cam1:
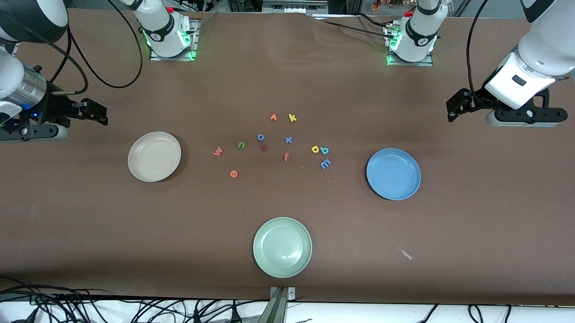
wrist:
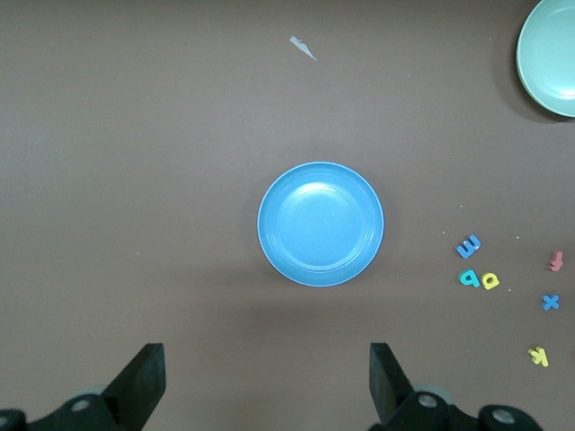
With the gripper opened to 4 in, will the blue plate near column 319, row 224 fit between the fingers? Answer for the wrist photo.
no
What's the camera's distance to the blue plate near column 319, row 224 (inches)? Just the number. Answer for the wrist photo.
22.2
